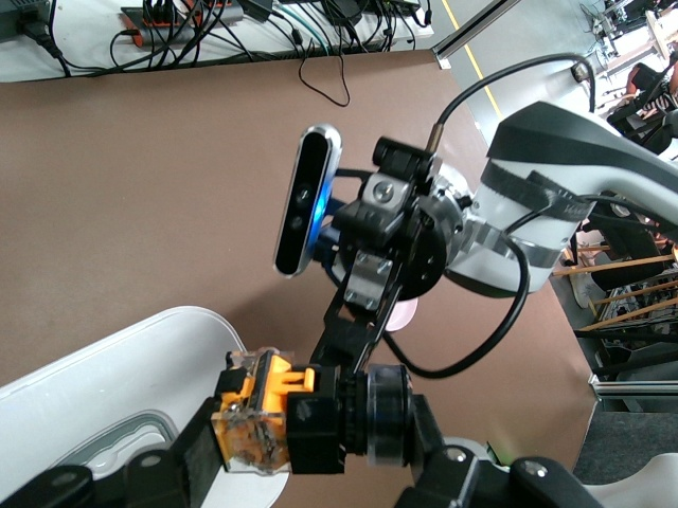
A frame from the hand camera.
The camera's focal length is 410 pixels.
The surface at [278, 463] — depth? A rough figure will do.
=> 14cm
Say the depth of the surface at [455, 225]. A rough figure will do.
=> 31cm
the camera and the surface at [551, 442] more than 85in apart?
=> no
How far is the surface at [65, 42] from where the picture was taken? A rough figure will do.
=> 58cm
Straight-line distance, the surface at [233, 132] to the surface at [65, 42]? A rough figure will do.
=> 26cm
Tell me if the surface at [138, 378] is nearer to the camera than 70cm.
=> yes
